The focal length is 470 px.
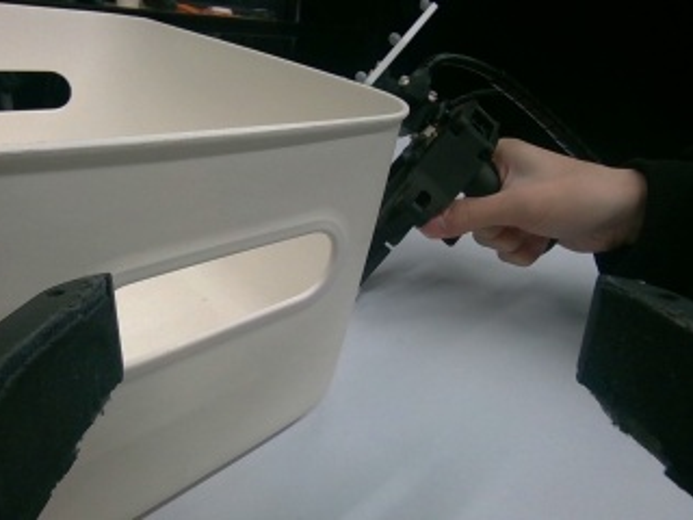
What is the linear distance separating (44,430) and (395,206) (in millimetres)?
231

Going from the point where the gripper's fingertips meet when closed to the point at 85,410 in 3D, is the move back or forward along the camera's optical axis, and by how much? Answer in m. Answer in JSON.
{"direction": "back", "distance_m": 0.041}

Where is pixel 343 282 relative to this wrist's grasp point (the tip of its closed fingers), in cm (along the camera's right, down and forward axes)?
(-0.2, 0.2, 7.5)

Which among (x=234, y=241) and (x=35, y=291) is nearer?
(x=35, y=291)

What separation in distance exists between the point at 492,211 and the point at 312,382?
0.151 m

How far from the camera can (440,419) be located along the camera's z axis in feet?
0.803

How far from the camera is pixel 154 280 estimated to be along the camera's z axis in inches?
11.75

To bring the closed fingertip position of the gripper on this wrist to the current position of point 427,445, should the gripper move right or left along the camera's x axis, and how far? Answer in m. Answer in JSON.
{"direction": "right", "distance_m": 0.038}

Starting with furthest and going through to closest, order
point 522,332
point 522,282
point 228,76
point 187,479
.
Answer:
point 522,282
point 522,332
point 228,76
point 187,479

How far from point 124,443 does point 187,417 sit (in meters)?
0.022

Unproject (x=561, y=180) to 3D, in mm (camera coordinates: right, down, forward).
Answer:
(125, -46, 285)

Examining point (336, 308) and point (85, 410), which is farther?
point (336, 308)

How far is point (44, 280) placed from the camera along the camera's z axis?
0.098 metres

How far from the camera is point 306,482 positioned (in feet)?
0.651

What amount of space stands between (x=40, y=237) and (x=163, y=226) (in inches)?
1.10

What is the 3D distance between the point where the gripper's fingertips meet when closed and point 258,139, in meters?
0.046

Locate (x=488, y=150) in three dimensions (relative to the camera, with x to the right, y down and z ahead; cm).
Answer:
(8.1, -6.3, 27.8)

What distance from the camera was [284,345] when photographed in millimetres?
180

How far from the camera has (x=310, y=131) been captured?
0.440 feet

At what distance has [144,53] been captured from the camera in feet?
0.970

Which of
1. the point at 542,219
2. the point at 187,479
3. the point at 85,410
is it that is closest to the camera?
the point at 85,410

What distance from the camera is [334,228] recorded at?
167 mm

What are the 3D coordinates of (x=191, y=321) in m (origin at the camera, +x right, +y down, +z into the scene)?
(-0.091, 0.036, 0.269)

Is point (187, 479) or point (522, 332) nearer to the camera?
point (187, 479)

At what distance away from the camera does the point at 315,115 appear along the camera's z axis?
0.214 m

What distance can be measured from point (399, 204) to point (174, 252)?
17.2 cm
